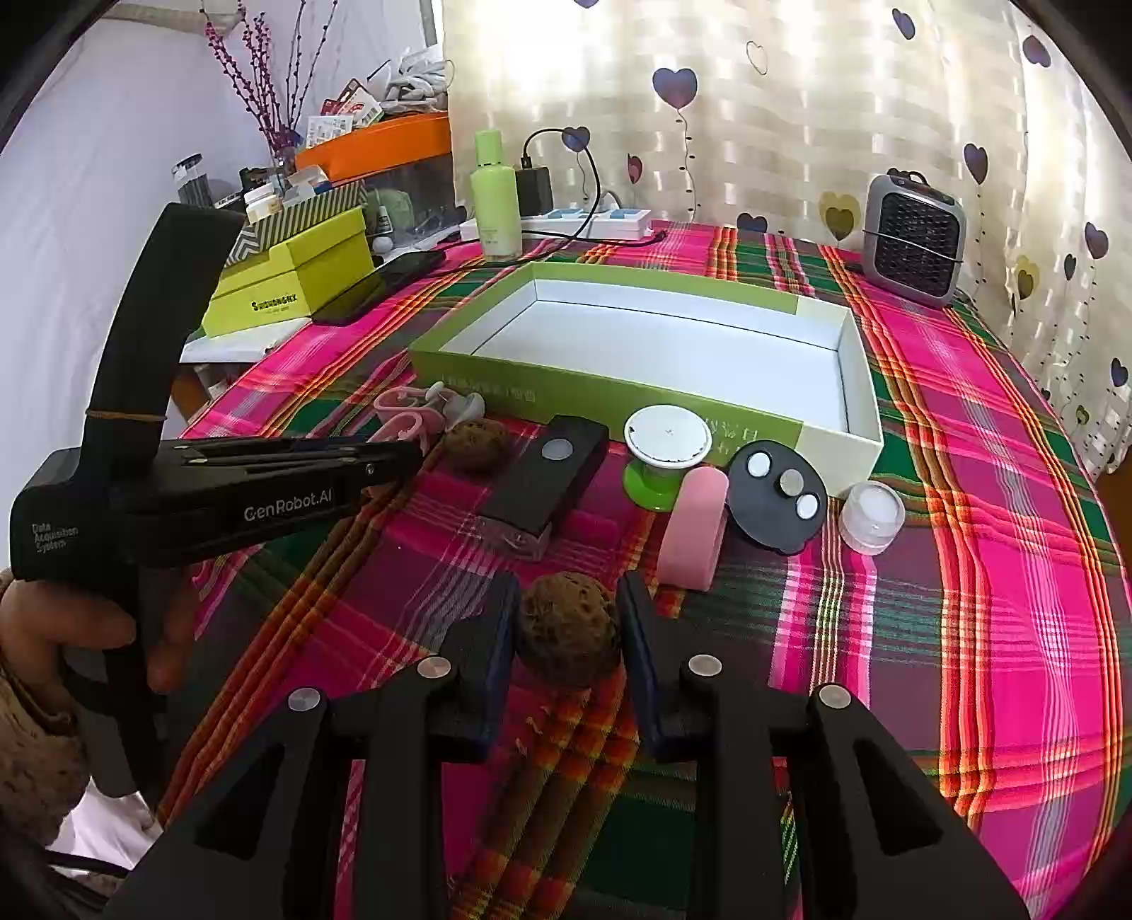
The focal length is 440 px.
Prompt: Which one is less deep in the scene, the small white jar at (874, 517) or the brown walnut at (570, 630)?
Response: Of the small white jar at (874, 517) and the brown walnut at (570, 630), the lower depth value goes to the brown walnut.

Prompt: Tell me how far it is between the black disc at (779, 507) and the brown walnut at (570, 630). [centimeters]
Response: Going straight from the black disc at (779, 507) to the brown walnut at (570, 630) covers 10.4cm.

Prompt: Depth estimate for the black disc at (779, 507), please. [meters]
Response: The camera is separated from the black disc at (779, 507) by 0.155m.

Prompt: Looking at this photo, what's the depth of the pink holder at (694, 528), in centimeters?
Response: The pink holder at (694, 528) is at a depth of 14.3cm.

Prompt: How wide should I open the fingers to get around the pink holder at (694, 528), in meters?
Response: From the image, the width of the pink holder at (694, 528) is estimated at 0.019m.

